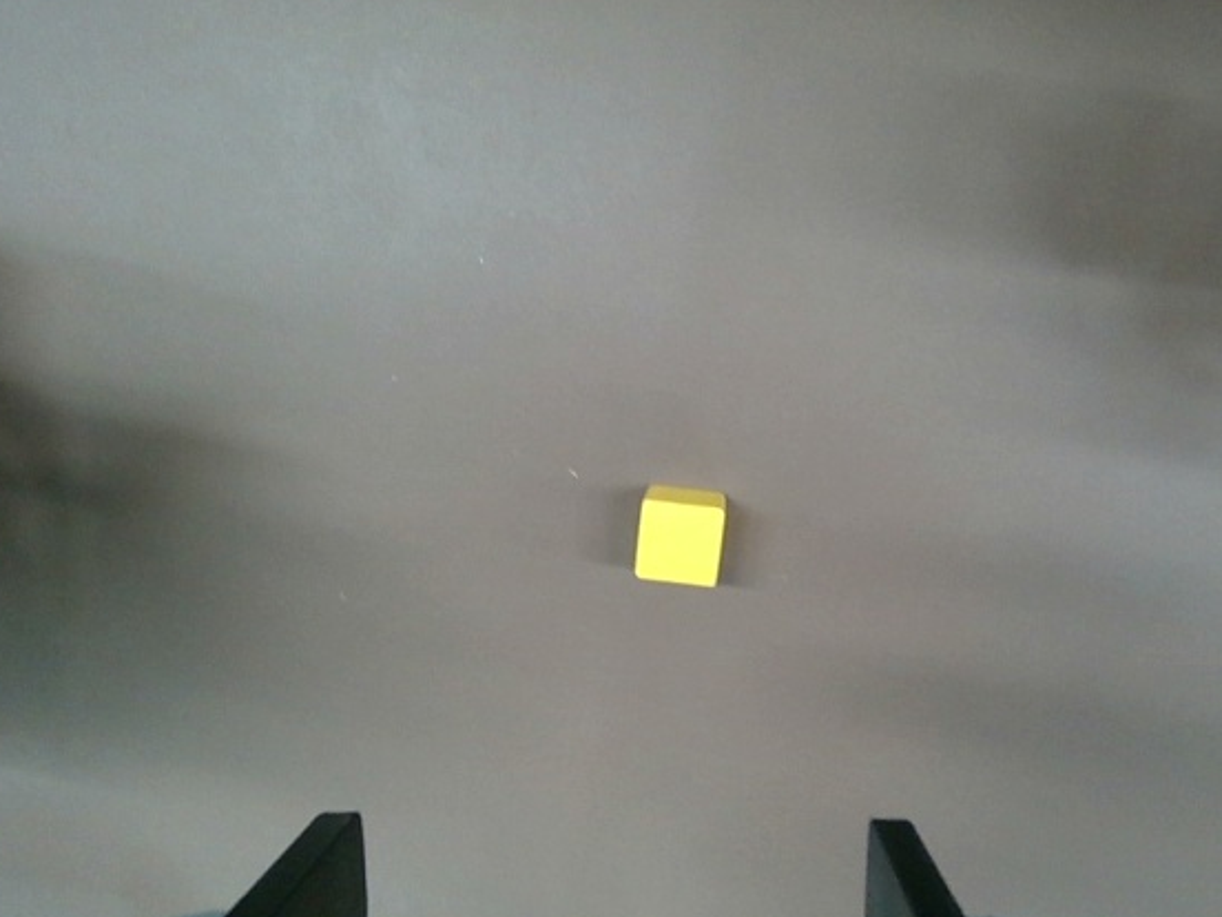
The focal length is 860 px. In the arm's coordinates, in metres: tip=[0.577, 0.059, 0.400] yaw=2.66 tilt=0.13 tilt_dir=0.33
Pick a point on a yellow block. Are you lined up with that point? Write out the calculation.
Yellow block: at (680, 537)
Going straight down, the gripper lands at: (712, 499)
Offset right in the picture ≈ -0.018 m
Offset up in the picture ≈ -0.020 m
Picture right, in the arm's axes = (cos(yaw), sin(yaw)) = (cos(2.66), sin(2.66)) = (-0.886, 0.463)
Picture up, in the arm's axes = (-sin(yaw), cos(yaw)) = (-0.463, -0.886)
Move = offset right × picture right + offset up × picture up = -0.018 × (-0.886, 0.463) + (-0.020) × (-0.463, -0.886) = (0.025, 0.009) m
Goal = tip + move = (0.577, 0.059) + (0.025, 0.009) = (0.602, 0.068) m
Distance to move = √(0.025² + 0.009²) = 0.027 m
Lined up (within 0.02 m)? 0.027 ≥ 0.02, so no
